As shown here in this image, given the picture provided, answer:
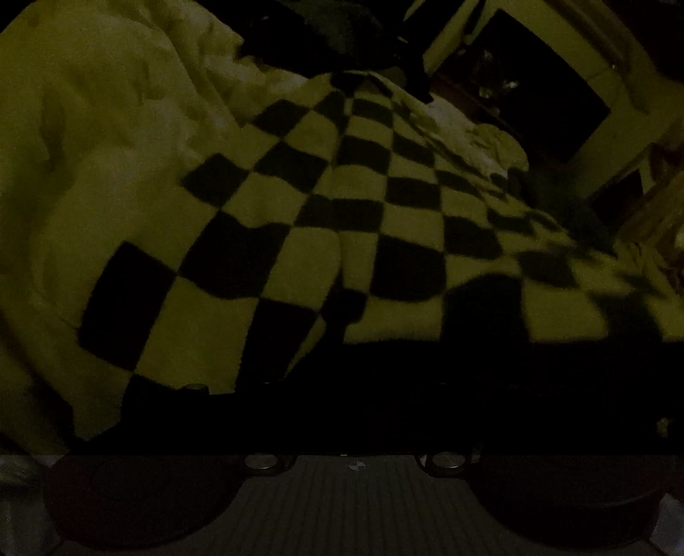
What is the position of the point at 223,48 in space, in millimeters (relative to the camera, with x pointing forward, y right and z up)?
(269, -152, 281)

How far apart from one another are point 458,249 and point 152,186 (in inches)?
8.51

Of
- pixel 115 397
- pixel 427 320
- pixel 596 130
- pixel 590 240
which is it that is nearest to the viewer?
pixel 115 397

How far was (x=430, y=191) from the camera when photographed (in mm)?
272

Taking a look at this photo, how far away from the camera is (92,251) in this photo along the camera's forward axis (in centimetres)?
12.1

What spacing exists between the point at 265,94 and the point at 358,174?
0.133 metres

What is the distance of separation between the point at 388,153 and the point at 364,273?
16.1cm

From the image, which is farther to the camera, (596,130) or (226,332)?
(596,130)

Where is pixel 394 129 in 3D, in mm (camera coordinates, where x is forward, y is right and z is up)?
(332, 46, 184)

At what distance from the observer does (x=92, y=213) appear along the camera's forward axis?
0.125 metres

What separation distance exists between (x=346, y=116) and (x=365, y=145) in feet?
0.191

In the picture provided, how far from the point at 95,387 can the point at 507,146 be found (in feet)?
3.966

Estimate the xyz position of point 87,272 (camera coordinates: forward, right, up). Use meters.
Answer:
(0.117, -0.131, 0.009)

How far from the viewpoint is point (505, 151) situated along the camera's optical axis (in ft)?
3.065

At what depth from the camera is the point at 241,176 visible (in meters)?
0.207

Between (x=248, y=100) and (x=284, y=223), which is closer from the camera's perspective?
(x=284, y=223)

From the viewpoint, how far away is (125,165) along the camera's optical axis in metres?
0.144

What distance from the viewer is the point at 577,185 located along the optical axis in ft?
5.987

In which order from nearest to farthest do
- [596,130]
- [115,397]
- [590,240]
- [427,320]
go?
[115,397] → [427,320] → [590,240] → [596,130]

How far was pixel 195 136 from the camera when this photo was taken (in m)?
0.198

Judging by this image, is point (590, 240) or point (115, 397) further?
point (590, 240)

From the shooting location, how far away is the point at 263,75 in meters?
0.289

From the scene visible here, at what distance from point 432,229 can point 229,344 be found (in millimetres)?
169
